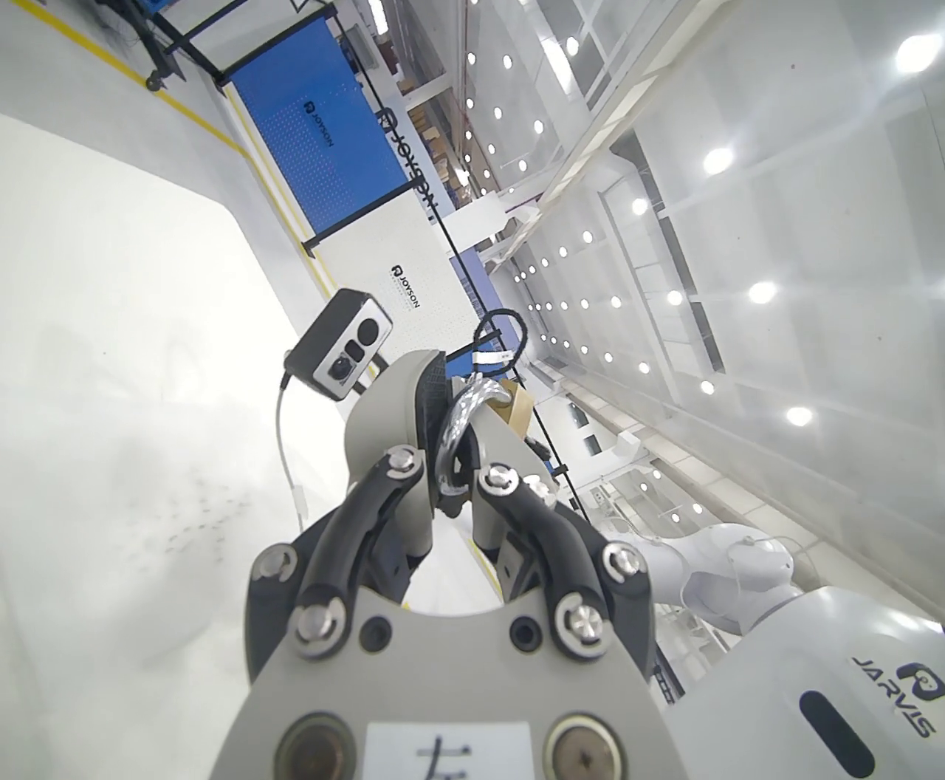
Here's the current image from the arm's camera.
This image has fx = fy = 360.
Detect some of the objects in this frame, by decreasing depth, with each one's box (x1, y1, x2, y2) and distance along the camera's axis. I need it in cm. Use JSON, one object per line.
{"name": "white barrier panel", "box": [315, 191, 478, 362], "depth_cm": 281.0}
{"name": "blue barrier panel", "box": [232, 18, 407, 236], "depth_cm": 254.2}

